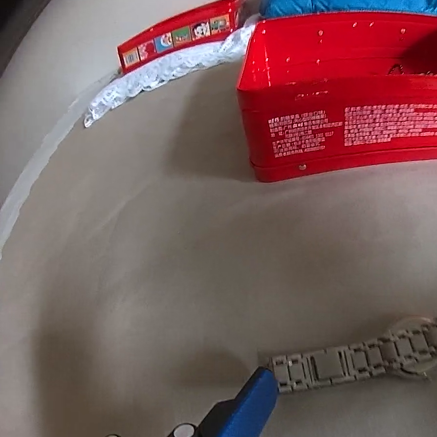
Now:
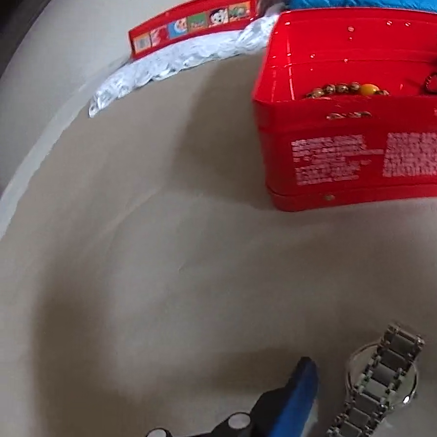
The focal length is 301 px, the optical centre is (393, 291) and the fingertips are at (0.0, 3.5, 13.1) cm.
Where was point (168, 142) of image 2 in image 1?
[163, 140]
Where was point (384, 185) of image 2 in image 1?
[346, 153]
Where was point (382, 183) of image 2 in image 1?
[345, 152]
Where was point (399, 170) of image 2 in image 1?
[358, 139]
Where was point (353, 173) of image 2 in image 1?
[319, 144]
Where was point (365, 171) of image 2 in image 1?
[329, 142]
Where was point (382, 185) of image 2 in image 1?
[344, 154]
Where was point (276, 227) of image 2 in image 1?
[258, 193]
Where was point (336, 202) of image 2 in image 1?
[308, 171]
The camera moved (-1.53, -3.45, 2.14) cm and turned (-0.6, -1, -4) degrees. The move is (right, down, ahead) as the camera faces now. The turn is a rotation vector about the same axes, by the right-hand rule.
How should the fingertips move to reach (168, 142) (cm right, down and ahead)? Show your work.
In image 1: (163, 140)
Lens distortion: too large to triangulate
Depth ~ 17.3 cm
Right of the camera ~ -18.5 cm
Down from the camera ~ -12.3 cm
Offset = (right, down, depth) - fingertips = (-18.5, -12.3, 17.3) - (0.0, 3.5, 13.1) = (-18.5, -15.8, 4.2) cm
Would closing now pinch that exact spot? no
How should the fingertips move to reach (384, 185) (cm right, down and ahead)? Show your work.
In image 1: (346, 153)
Lens distortion: too large to triangulate
Depth ~ 15.5 cm
Right of the camera ~ -0.5 cm
Down from the camera ~ -5.7 cm
Offset = (right, down, depth) - fingertips = (-0.5, -5.7, 15.5) - (0.0, 3.5, 13.1) = (-0.5, -9.2, 2.4) cm
Would closing now pinch that exact spot? no
